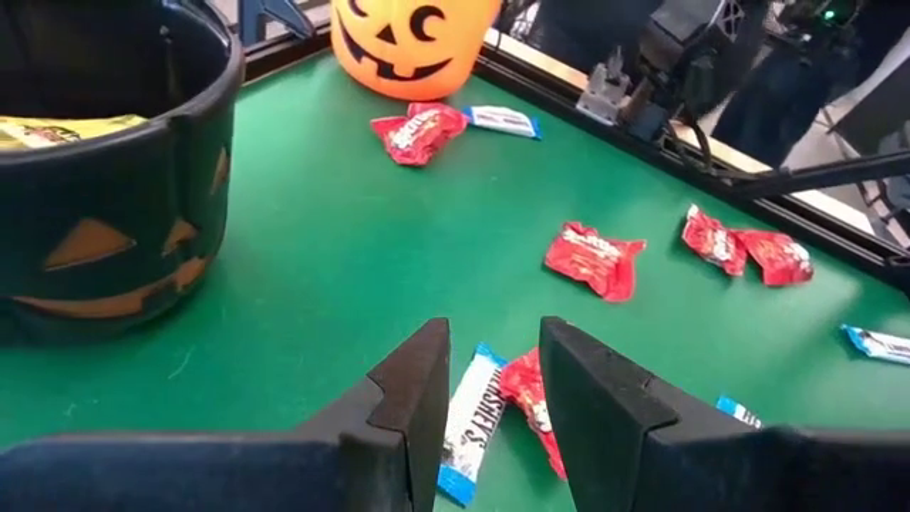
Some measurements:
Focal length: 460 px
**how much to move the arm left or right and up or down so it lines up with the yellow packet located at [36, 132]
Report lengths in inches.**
left 8.0 in, up 1.5 in

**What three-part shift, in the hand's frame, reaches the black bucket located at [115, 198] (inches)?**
left 5.3 in, up 0.8 in, forward 2.6 in

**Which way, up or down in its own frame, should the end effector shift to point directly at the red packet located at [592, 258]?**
down

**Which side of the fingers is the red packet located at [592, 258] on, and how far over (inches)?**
right 4.0 in

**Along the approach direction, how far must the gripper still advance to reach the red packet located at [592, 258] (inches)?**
10.4 in

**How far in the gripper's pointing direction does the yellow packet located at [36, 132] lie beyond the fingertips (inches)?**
4.7 in

